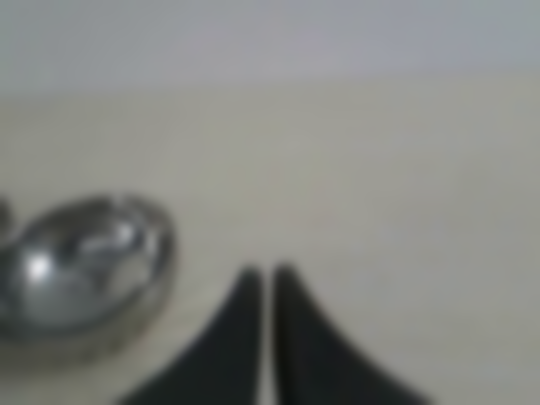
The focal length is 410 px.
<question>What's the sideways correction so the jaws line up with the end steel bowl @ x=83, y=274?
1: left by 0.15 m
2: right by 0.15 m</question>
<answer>1</answer>
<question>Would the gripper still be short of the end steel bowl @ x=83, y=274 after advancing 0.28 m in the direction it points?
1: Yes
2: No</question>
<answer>2</answer>
